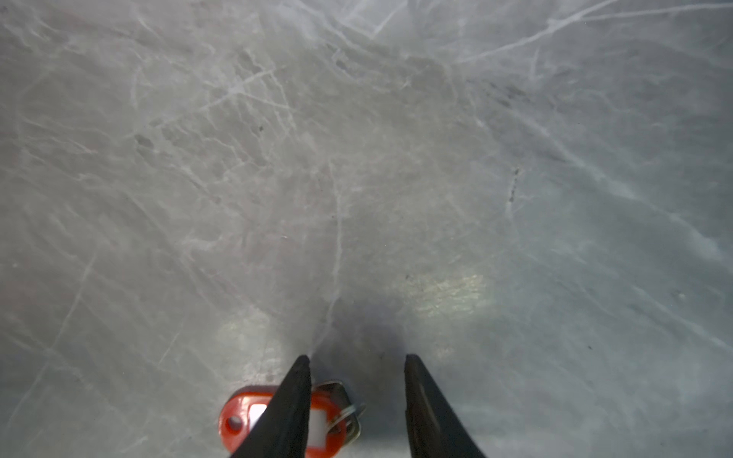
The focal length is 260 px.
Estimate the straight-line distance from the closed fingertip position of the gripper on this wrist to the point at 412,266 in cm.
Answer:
4.1

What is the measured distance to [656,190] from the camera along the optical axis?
0.344 ft

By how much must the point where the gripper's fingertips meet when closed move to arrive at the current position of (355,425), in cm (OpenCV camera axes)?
(0.0, 2.5, 0.7)

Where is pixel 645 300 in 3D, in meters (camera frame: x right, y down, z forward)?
(0.116, 0.031, 0.104)

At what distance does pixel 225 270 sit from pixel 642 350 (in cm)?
17.0

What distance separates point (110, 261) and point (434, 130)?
13.7 centimetres

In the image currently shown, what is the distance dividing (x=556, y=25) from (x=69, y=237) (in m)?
0.211

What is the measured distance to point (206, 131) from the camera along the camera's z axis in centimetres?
10.3

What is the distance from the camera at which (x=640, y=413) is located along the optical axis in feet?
0.339

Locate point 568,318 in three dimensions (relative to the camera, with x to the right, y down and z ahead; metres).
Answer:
(0.085, 0.037, 0.104)

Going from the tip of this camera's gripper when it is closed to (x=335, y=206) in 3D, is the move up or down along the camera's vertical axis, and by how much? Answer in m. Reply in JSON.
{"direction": "up", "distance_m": 0.056}

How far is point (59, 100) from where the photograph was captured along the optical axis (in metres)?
0.102

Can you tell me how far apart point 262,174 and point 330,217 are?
31 mm

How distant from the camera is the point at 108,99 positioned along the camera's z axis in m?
0.102

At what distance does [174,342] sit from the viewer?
10.1 centimetres

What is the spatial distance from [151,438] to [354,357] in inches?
3.33

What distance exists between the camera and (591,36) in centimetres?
10.6

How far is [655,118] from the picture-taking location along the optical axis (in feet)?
0.346

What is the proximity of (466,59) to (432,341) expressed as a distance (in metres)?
0.107

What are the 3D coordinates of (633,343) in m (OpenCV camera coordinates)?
(0.111, 0.047, 0.104)

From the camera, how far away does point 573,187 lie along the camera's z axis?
10.4 centimetres

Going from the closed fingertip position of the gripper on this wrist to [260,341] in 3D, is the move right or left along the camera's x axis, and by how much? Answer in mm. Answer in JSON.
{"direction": "left", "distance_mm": 37}
